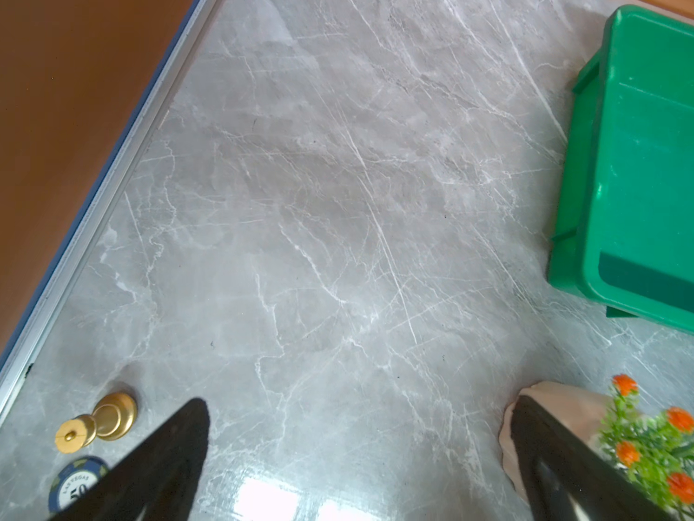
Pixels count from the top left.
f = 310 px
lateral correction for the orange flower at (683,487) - right 11.6 cm
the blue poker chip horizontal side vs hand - left
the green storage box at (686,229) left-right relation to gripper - right
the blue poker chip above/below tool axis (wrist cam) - down 14.7 cm
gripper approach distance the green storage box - 20.3 cm
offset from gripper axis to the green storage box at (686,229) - right 30.4 cm; down 3.8 cm
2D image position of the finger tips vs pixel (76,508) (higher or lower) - higher
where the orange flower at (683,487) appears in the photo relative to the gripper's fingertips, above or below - below
